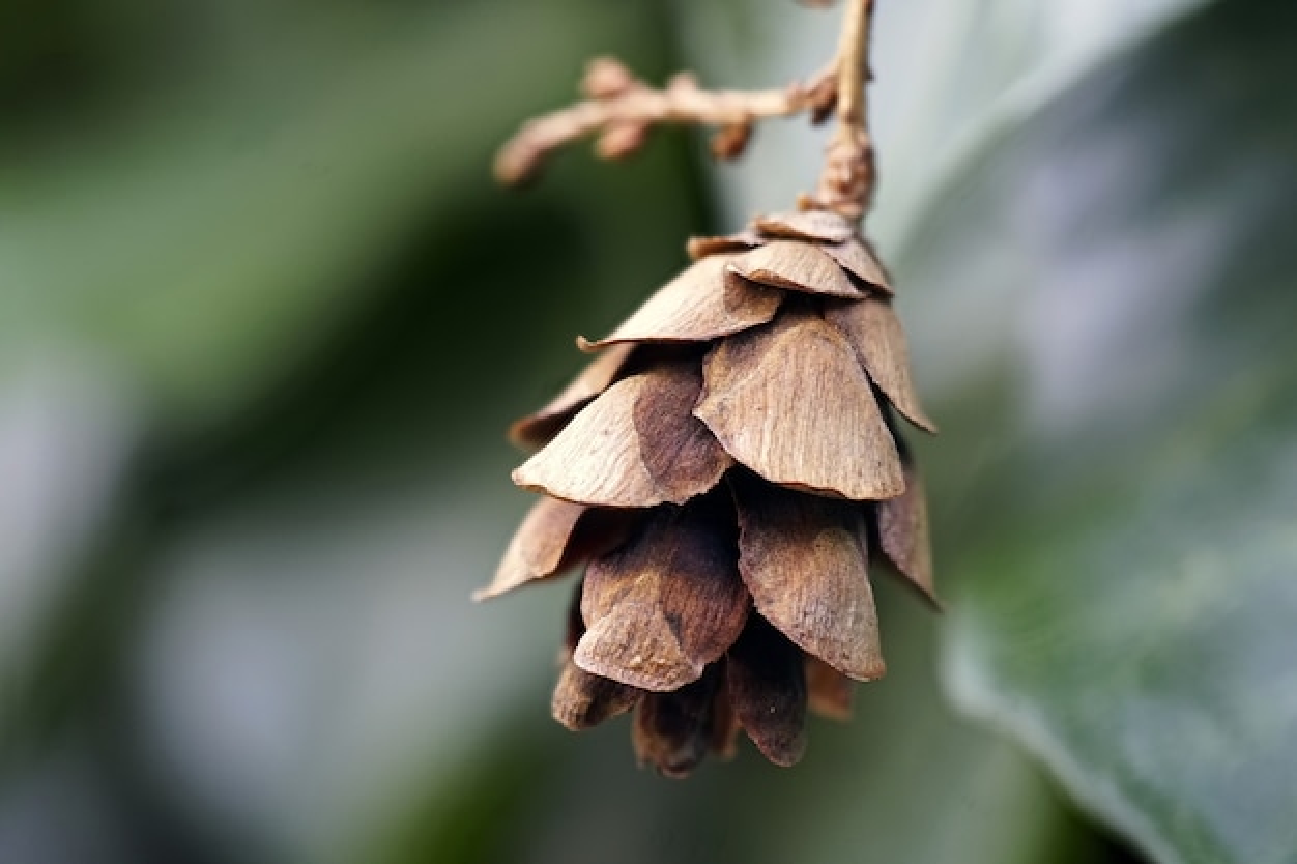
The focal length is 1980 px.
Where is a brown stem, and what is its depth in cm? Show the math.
Location: (653, 108)
Edges: (500, 150), (836, 88)
Size in the image = sqrt((836 - 500)^2 + (150 - 88)^2) = 342 px
Physical size ≈ 1.5 cm
Depth = focal length * physical size / size in the image = 1980 * 1.5 / 342 = 8.7 cm
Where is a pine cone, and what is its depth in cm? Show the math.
Location: (730, 494)
Edges: (655, 767), (809, 212)
Size in the image = sqrt((809 - 655)^2 + (767 - 212)^2) = 576 px
Physical size ≈ 1.8 cm
Depth = focal length * physical size / size in the image = 1980 * 1.8 / 576 = 6.2 cm
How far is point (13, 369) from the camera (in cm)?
10.9
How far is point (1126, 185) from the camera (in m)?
0.09
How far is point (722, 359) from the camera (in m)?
0.06
